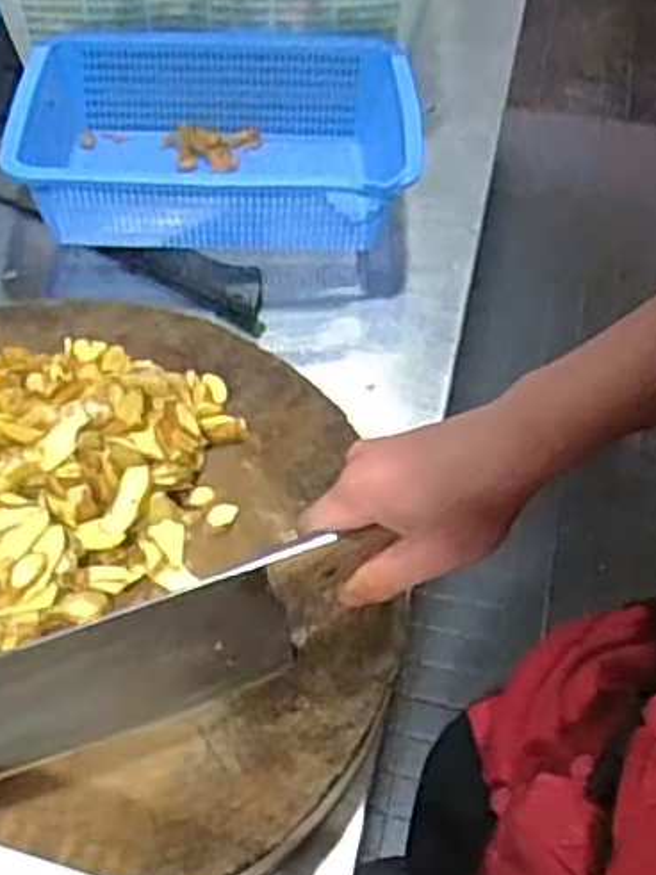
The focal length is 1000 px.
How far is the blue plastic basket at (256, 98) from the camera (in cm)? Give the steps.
Edges: (0, 144), (424, 144)
Real size ~ 34.9 cm
Size in pixels = 424 - 0 = 424 px
Depth = focal length * real size / size in pixels = 1000 * 34.9 / 424 = 82.3 cm
